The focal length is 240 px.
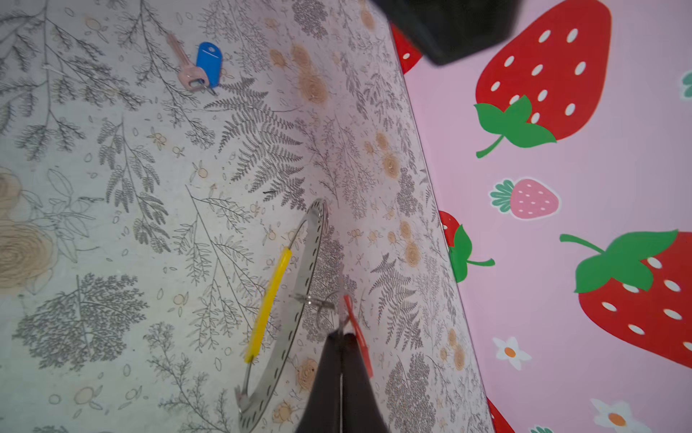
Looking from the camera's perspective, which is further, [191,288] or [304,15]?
[304,15]

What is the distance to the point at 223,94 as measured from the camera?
0.26 meters

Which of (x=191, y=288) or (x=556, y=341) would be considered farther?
(x=556, y=341)

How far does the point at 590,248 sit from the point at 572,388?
9.41 inches

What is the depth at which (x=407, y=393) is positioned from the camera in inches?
14.01

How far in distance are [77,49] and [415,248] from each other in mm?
450

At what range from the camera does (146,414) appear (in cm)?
18.2

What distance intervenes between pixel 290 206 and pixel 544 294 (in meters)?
0.46

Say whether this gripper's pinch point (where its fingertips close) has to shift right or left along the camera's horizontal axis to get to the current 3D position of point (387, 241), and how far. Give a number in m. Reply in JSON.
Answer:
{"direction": "right", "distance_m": 0.073}

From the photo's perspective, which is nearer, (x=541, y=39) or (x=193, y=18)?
(x=193, y=18)

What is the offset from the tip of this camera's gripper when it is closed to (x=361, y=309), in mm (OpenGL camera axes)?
(27, -73, -233)

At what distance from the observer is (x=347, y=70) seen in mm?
390

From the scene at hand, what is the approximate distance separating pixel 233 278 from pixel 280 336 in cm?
7.5

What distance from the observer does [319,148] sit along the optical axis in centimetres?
32.8

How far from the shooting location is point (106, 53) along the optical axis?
0.664 ft

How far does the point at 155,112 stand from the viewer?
0.713ft

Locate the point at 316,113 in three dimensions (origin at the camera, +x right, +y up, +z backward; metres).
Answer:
(-0.035, 0.126, -0.335)

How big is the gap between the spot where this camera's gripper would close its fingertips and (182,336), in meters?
0.18

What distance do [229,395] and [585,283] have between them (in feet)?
1.68

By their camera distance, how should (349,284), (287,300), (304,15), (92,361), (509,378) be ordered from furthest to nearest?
1. (509,378)
2. (304,15)
3. (349,284)
4. (287,300)
5. (92,361)

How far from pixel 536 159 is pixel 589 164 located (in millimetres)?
63

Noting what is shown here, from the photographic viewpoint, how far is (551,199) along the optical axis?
39.2 centimetres

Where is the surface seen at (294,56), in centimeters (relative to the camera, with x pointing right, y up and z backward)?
(-6.4, 19.4, -32.7)

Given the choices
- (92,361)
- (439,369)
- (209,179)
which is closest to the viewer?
(92,361)

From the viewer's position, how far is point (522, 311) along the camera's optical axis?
17.73 inches

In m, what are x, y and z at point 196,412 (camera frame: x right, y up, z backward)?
(-0.120, -0.156, -0.200)

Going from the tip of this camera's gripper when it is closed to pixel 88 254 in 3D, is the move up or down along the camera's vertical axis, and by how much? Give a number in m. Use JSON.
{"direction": "up", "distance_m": 0.021}
